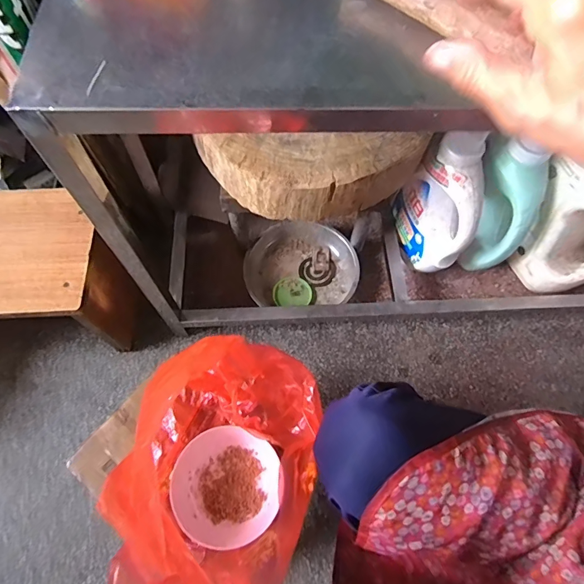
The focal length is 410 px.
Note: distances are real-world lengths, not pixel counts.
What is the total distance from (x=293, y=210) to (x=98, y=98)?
319 mm

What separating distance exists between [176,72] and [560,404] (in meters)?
0.789

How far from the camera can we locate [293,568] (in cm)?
60.6

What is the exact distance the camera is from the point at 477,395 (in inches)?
28.31

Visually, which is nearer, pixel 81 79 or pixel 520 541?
pixel 81 79

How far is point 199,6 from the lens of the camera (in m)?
0.343

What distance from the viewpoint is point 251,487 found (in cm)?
45.2

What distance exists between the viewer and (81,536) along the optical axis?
2.026ft

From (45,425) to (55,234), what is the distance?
32.3 cm

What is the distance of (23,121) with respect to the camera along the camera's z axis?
29.2 centimetres

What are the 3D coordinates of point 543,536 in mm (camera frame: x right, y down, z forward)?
(226, 220, 366)

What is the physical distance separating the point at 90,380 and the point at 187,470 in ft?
1.125

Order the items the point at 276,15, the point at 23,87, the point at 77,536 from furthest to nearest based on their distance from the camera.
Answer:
1. the point at 77,536
2. the point at 276,15
3. the point at 23,87

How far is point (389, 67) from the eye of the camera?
309 mm

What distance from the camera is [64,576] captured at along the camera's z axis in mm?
598

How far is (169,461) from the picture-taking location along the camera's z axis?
0.469 meters

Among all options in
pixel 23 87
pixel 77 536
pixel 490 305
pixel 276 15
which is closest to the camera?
pixel 23 87

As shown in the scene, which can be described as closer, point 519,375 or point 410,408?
point 410,408

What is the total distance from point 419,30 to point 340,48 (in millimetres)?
70

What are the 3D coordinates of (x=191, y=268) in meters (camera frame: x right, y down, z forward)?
(-0.192, -0.045, 0.781)

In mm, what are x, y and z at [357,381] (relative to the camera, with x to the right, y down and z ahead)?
(116, 158, 718)

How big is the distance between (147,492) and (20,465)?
1.604 ft

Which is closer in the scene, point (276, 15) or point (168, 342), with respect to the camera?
point (276, 15)
